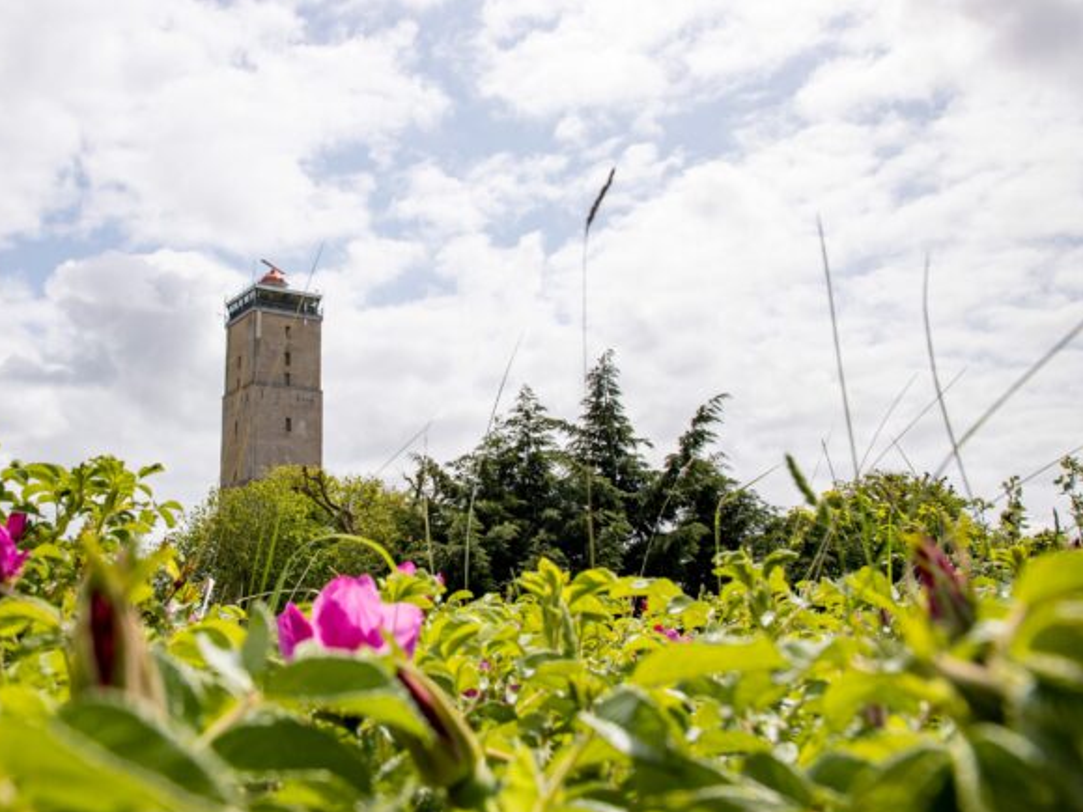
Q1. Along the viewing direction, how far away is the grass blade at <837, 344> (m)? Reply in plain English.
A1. Around 2.20 metres.

